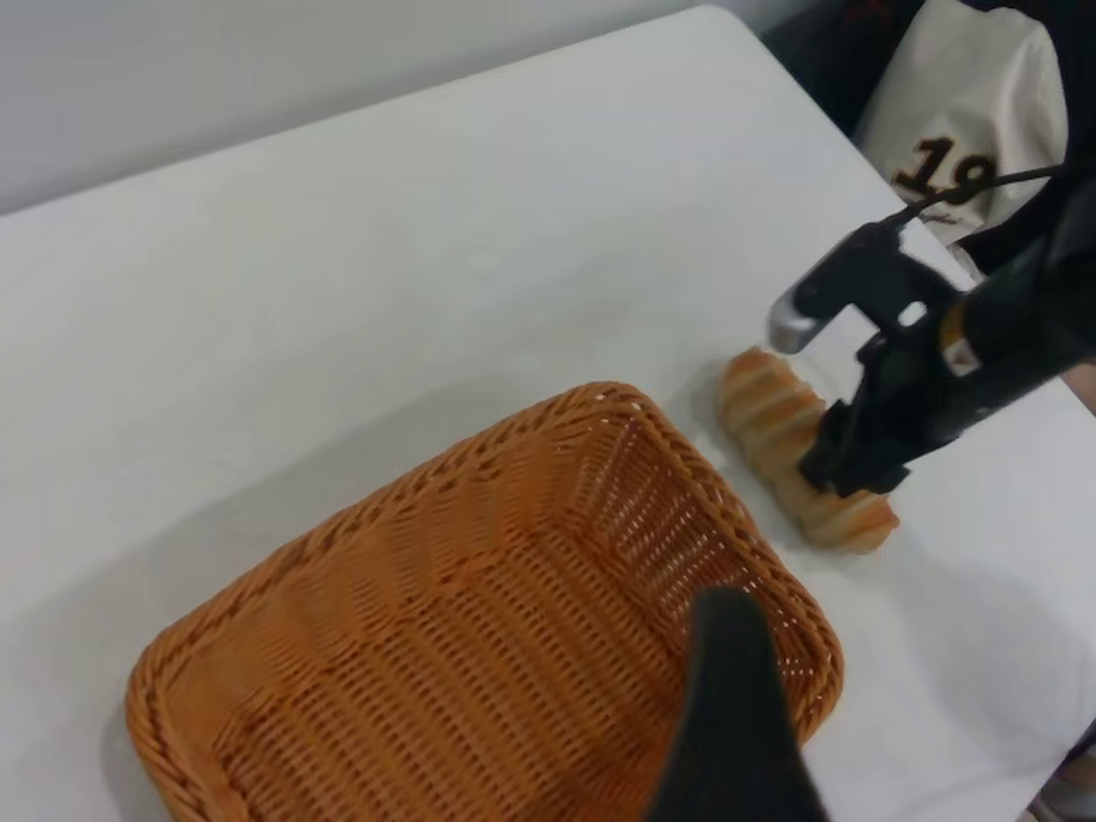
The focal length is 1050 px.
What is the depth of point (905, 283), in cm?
50.3
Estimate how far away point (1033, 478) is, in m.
0.715
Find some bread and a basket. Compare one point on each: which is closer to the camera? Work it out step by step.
Bread: at (771, 410), depth ≈ 60.5 cm
Basket: at (463, 651), depth ≈ 49.9 cm
Depths: 49.9 < 60.5
Closer to the camera: basket
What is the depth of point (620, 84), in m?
0.772
